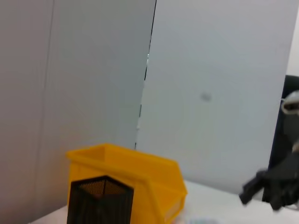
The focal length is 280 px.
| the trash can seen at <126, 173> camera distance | 49.6 cm |
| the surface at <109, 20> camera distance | 67.0 cm |
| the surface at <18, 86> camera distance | 47.9 cm |
